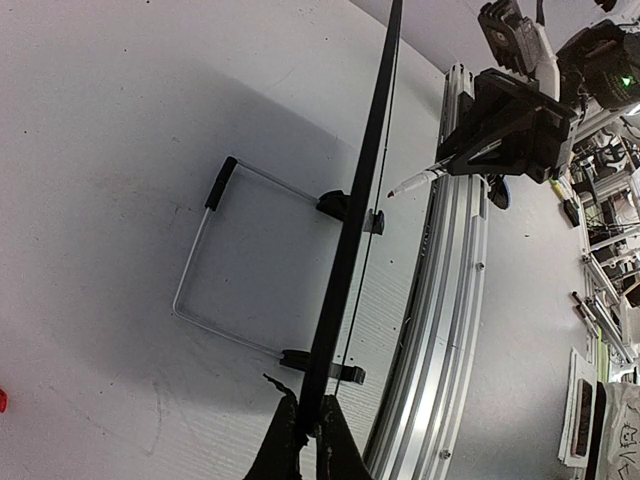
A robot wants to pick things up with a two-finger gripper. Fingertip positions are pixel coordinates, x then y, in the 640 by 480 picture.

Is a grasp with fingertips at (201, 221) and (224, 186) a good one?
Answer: No

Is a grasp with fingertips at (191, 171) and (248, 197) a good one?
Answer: Yes

